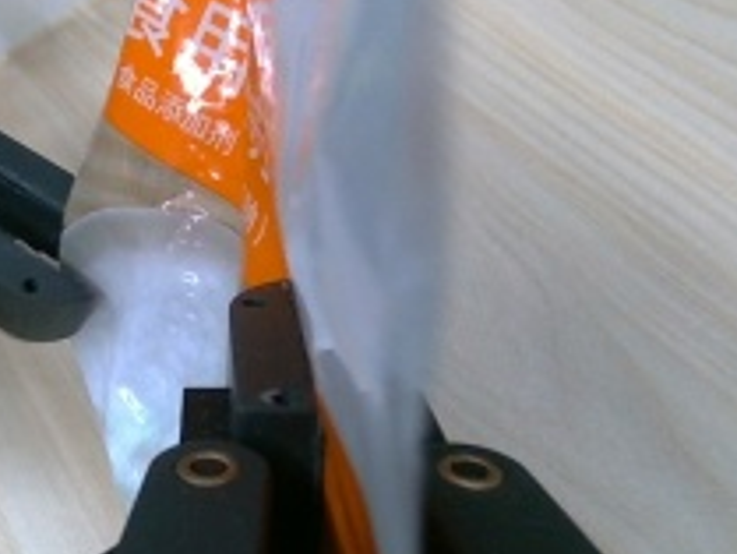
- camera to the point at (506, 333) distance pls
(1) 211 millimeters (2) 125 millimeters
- 1
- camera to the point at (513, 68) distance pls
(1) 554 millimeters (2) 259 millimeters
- 2
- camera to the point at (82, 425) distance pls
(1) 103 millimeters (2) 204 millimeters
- 2
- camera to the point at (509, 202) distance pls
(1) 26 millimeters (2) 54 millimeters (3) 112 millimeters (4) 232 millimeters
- 4
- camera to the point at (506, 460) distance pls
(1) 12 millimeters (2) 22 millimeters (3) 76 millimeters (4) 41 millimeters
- 3
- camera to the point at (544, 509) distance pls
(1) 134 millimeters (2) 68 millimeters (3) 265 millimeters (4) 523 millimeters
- 2
